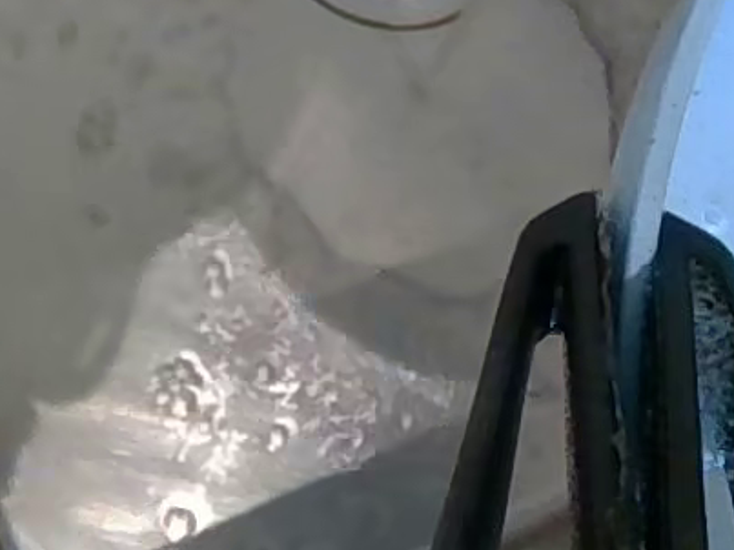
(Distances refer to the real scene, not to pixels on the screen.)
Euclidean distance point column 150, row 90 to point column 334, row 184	78 millimeters
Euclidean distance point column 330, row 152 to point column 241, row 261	57 millimeters
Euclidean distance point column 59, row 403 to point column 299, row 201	116 millimeters
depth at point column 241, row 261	457 millimeters
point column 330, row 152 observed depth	474 millimeters
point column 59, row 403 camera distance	430 millimeters
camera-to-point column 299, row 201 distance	467 millimeters
